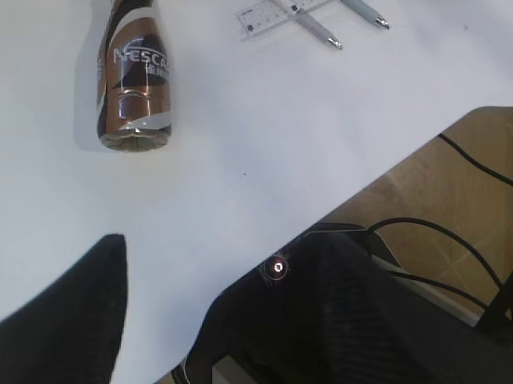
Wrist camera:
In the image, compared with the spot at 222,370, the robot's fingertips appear higher.
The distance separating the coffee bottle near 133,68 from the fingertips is 25.4 centimeters.
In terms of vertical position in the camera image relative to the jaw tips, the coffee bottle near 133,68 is further up.
